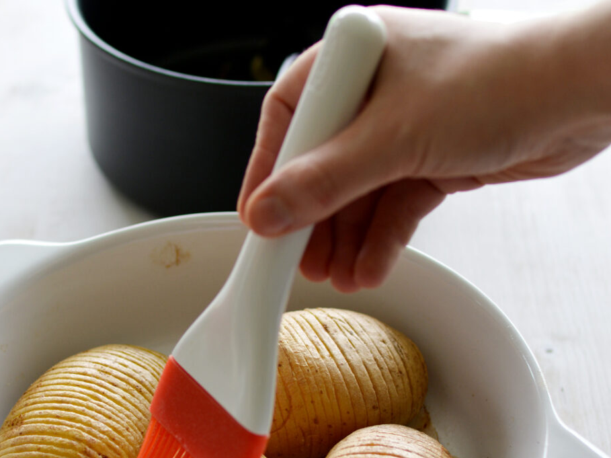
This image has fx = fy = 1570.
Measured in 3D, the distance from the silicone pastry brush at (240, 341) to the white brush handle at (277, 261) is 32 millimeters.
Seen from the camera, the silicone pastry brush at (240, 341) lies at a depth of 558 millimeters.
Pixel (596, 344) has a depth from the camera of 696 millimeters.
